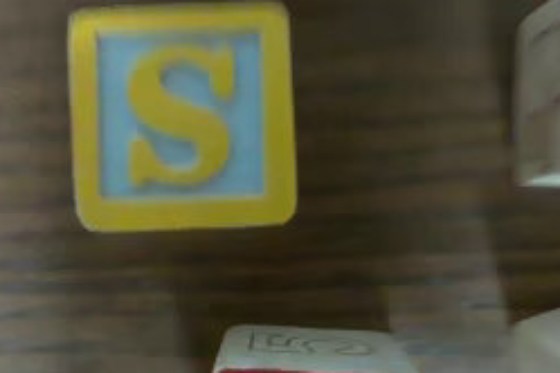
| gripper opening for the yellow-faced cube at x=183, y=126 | 30 millimetres |
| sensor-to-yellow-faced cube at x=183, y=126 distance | 100 millimetres |
